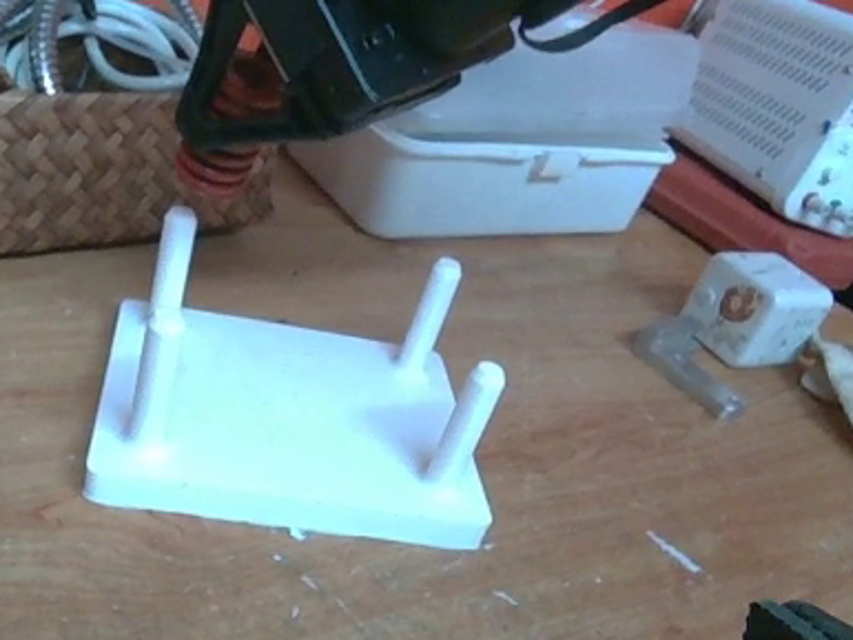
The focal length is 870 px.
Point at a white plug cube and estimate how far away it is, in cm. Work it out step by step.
Position in the image: (754, 304)
Endpoints: (703, 274), (803, 344)
Size in the image = √((803 - 703)² + (344 - 274)²) = 122 px
Real size ≈ 7.6 cm
Distance = focal length × real size / size in the image = 870 × 7.6 / 122 = 54.2 cm
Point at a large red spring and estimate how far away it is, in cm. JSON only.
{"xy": [251, 94], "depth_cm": 32.0}
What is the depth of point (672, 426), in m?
0.47
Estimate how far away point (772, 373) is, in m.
0.55
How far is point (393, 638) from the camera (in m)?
0.30
